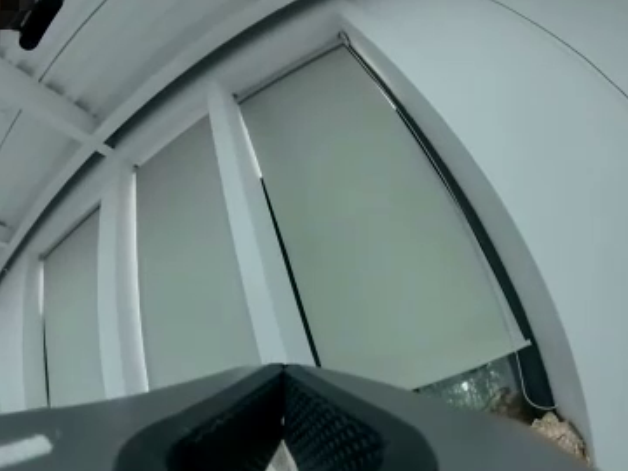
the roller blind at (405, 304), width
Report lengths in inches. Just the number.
26.6
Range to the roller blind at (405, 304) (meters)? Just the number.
0.871
